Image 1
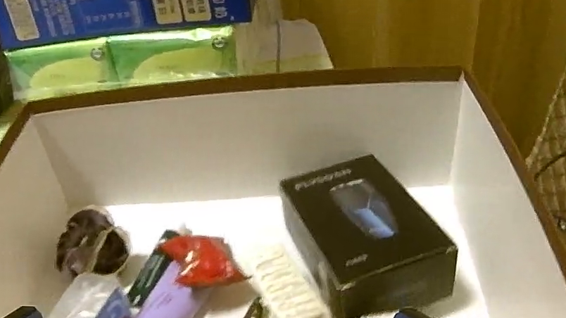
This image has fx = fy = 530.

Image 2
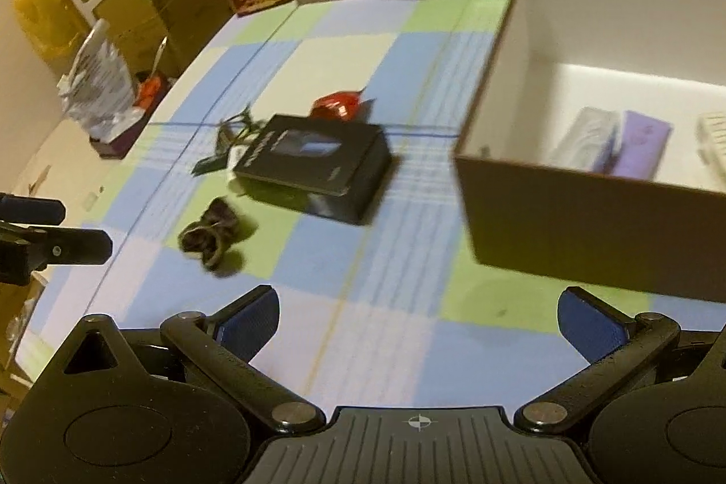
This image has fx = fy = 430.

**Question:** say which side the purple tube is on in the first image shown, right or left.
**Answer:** left

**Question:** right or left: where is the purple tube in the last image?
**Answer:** right

